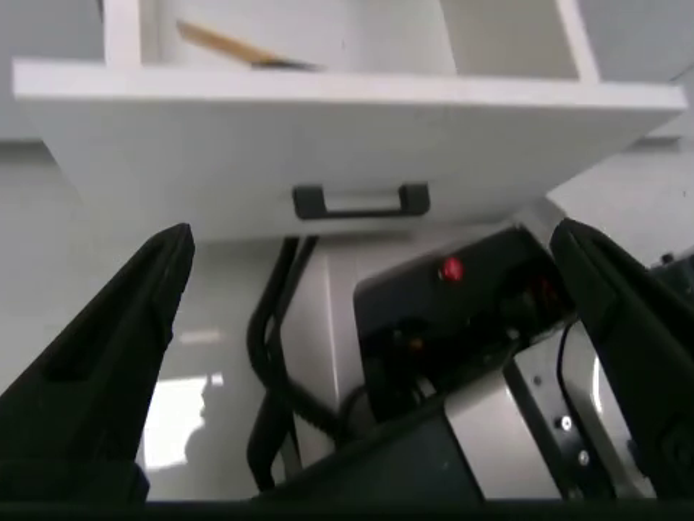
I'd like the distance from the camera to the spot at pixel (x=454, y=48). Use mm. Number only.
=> 465
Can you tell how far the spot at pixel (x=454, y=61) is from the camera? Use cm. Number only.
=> 46.7
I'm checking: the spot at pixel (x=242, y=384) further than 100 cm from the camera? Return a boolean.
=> false
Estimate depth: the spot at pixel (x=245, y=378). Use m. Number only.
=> 0.671
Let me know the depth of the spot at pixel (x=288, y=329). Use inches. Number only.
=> 21.0
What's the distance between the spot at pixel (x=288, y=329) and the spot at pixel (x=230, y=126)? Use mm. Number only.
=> 336
